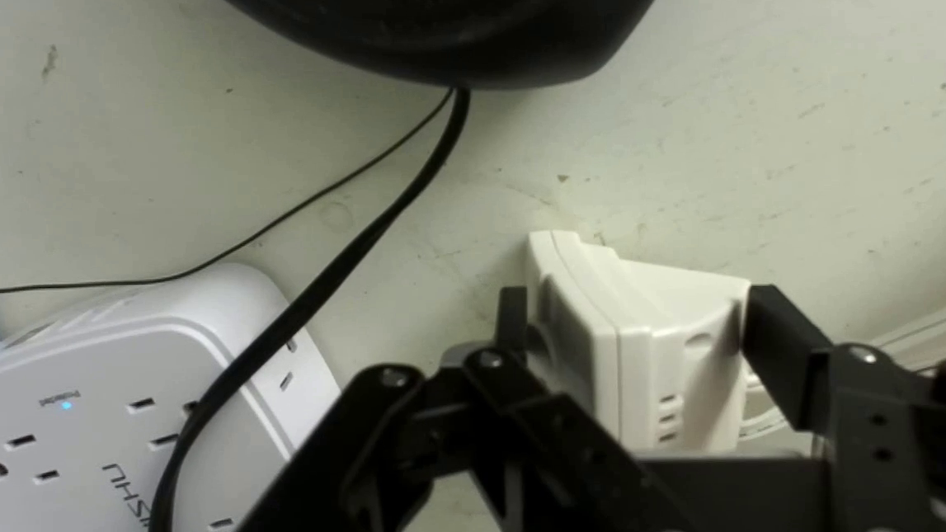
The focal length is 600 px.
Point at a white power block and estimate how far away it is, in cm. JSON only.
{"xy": [639, 322], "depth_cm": 14.5}
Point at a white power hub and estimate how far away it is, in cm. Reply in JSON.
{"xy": [108, 369], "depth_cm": 16.2}
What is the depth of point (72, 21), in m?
0.169
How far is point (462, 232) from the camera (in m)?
0.193
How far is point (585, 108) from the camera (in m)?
0.179
